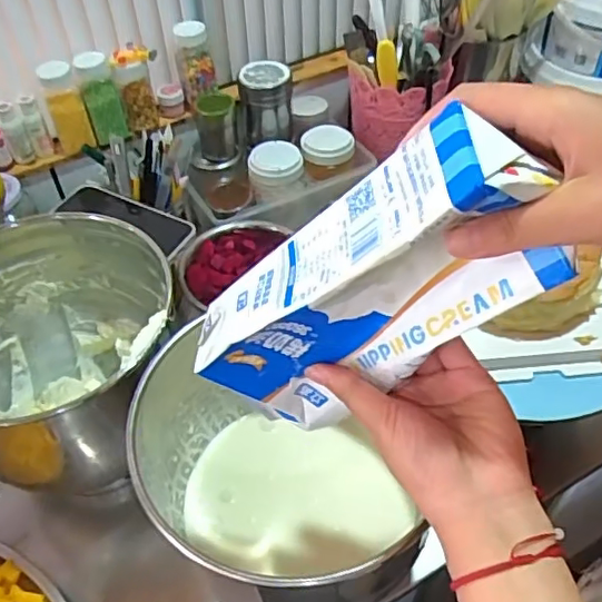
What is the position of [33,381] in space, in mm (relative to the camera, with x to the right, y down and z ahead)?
(-293, 88, 691)

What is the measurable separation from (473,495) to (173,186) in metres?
0.571

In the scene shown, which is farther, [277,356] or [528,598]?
[277,356]

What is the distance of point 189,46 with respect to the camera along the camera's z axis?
0.789 m

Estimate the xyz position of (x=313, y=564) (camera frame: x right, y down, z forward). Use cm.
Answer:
(1.0, 21.7, 52.0)

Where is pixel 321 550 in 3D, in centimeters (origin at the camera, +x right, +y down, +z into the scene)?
(1.7, 20.9, 52.9)

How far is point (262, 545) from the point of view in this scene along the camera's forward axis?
1.746 ft

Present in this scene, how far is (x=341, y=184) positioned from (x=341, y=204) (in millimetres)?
522

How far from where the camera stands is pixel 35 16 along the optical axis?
0.705m

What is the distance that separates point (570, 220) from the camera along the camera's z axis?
0.274 meters

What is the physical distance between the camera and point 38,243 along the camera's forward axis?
615 millimetres

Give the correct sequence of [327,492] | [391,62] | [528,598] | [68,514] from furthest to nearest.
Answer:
1. [391,62]
2. [68,514]
3. [327,492]
4. [528,598]

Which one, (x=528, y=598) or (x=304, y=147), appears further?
(x=304, y=147)

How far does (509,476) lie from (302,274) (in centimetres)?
15.3

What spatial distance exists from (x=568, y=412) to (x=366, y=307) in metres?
0.282

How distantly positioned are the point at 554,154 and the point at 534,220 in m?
0.033

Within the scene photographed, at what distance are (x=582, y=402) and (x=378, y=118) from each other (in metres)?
0.467

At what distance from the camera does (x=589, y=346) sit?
55.9 cm

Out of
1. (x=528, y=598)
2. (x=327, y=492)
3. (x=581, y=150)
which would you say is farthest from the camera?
(x=327, y=492)

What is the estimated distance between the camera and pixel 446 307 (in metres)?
0.333

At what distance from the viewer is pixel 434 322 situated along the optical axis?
339 millimetres

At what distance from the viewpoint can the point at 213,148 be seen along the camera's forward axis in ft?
2.719
